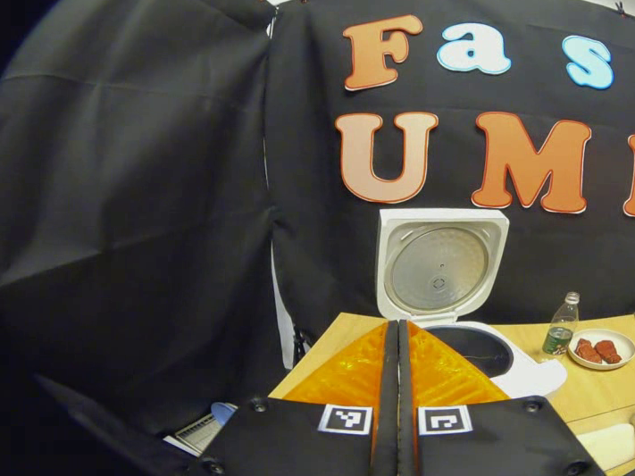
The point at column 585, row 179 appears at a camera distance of 52.1 centimeters.
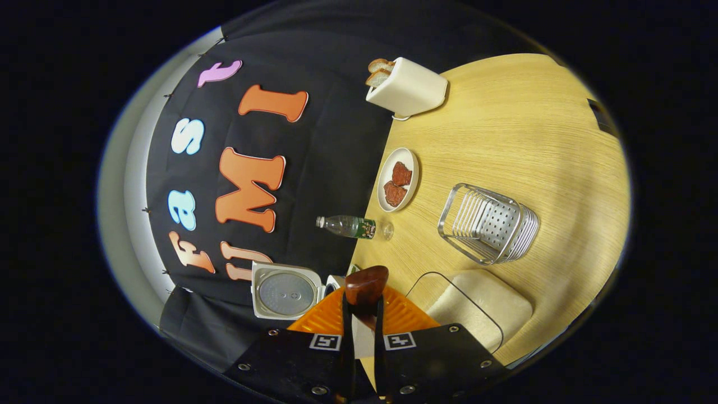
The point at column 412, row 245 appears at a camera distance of 42.7 centimeters.
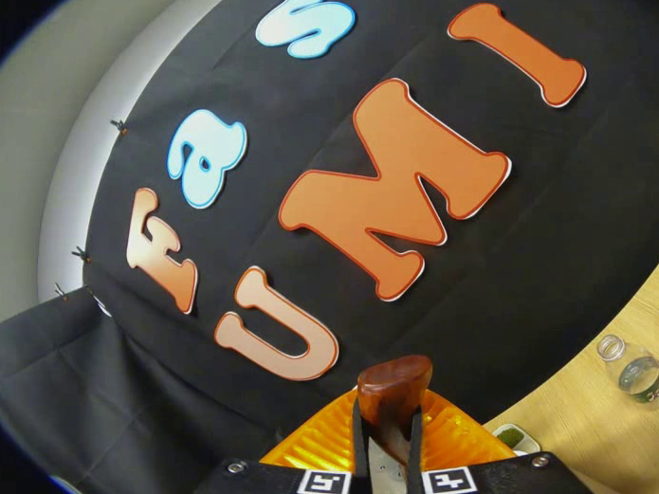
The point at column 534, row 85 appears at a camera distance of 39.6 centimeters.
